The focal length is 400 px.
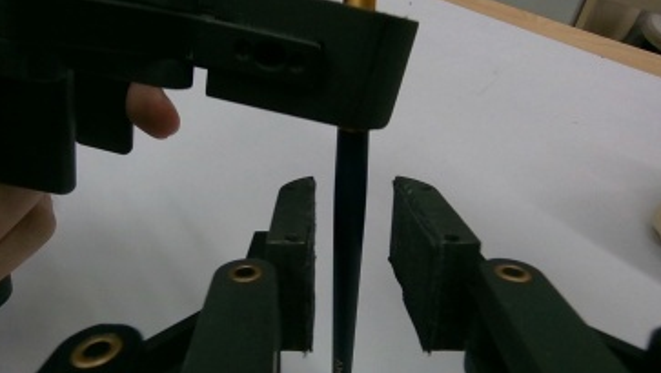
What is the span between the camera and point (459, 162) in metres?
0.267

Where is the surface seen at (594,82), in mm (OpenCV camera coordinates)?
(222, -88, 337)

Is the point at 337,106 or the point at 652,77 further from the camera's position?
the point at 652,77

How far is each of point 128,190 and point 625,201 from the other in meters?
0.308

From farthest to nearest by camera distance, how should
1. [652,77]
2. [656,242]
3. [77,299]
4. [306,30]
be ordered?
[652,77], [656,242], [77,299], [306,30]

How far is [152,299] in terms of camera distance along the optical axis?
195 mm

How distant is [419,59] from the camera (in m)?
0.368

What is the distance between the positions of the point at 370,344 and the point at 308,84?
0.146m

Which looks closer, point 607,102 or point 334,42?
point 334,42

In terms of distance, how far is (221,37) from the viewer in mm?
64

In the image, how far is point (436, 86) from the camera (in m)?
0.334

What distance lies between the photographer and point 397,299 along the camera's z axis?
7.72 inches

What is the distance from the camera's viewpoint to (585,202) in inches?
9.54

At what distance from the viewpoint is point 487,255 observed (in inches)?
8.45

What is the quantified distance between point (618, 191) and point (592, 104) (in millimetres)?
99

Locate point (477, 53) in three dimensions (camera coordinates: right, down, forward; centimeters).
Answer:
(13.9, -12.5, 37.4)

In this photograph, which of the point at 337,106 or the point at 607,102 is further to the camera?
the point at 607,102

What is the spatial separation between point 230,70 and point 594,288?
0.699 ft

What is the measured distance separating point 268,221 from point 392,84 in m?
0.170

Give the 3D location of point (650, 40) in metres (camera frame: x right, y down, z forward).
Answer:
(1.245, -0.567, 1.560)

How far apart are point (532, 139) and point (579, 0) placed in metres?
1.288

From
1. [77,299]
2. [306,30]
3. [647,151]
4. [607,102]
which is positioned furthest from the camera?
[607,102]

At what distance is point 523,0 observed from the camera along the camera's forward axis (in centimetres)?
137.4
